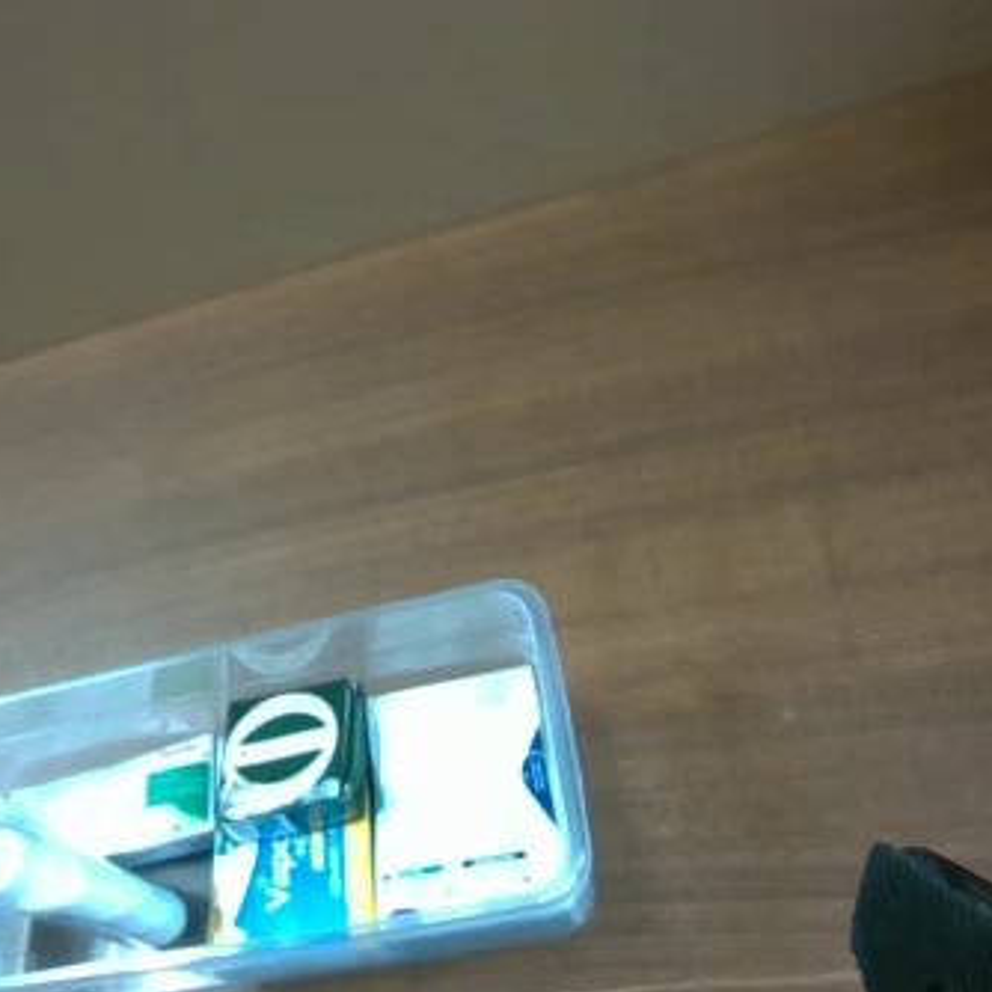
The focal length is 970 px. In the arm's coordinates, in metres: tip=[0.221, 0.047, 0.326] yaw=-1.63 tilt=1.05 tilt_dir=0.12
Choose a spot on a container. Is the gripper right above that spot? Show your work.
Container: pixel (22, 741)
Going straight down, the gripper lands: below the image
Gap right in the image ≈ -0.298 m
Gap up in the image ≈ 0.155 m
Image right, in the arm's axes = (cos(yaw), sin(yaw)) = (cos(-1.63), sin(-1.63)) = (-0.059, -0.998)
Image up, in the arm's axes = (-sin(yaw), cos(yaw)) = (0.998, -0.059)
Move = gap right × image right + gap up × image up = -0.298 × (-0.059, -0.998) + 0.155 × (0.998, -0.059) = (0.172, 0.288) m
Goal = tip + move = (0.221, 0.047) + (0.172, 0.288) = (0.393, 0.335) m
Length of the move = √(0.172² + 0.288²) = 0.335 m
Lined up (within 0.02 m)? 0.335 ≥ 0.02, so no
